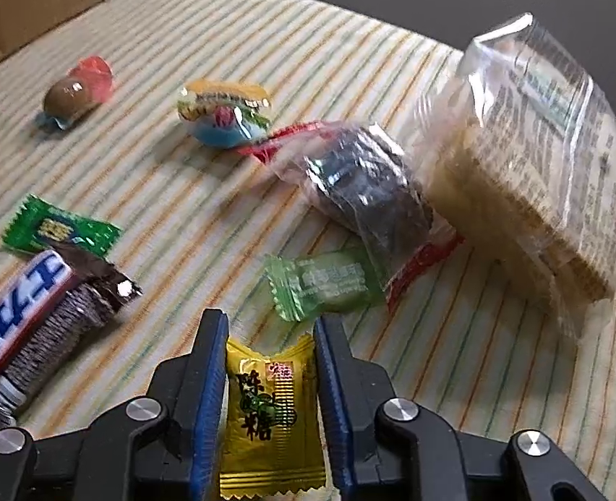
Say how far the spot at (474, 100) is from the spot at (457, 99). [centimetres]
0.6 cm
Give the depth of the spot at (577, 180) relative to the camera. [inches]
5.4 in
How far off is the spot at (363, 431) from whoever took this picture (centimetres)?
7.7 cm
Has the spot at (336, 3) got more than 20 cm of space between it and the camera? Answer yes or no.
Yes
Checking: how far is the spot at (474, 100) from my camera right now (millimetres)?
132 mm
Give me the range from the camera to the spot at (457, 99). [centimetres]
13.6 cm
